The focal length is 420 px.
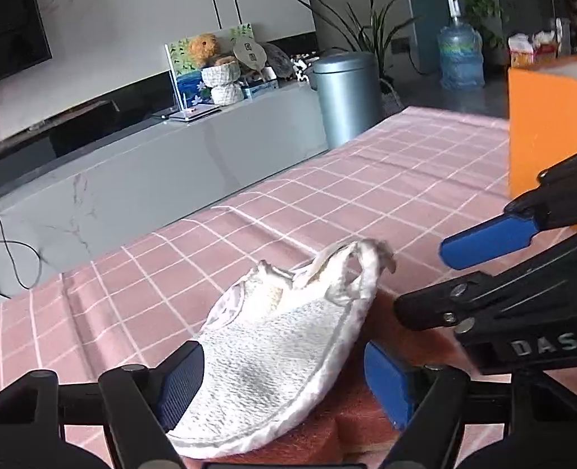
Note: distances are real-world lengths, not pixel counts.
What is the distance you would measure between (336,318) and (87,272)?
30.7cm

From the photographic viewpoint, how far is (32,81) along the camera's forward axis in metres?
1.189

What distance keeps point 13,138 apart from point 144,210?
55.2 cm

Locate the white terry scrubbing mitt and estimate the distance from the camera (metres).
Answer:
[282, 352], 0.176 metres

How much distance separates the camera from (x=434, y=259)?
287mm

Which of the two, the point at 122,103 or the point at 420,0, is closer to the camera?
the point at 122,103

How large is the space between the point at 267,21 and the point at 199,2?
0.319 metres

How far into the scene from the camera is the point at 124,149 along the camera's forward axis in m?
1.272

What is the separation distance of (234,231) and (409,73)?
7.258 ft

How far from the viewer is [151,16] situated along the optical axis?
1364mm

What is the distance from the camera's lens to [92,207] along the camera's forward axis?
1232mm

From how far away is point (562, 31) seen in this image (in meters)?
2.736

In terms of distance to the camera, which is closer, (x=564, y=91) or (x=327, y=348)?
(x=327, y=348)

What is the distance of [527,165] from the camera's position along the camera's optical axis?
0.957 ft

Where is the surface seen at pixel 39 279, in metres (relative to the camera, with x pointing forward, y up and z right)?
(1.175, -0.136, -0.794)

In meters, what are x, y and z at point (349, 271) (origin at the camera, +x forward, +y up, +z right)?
(0.201, -0.018, 0.029)

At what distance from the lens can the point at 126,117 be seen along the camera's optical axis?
4.749 feet

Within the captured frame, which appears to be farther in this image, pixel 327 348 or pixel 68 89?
pixel 68 89
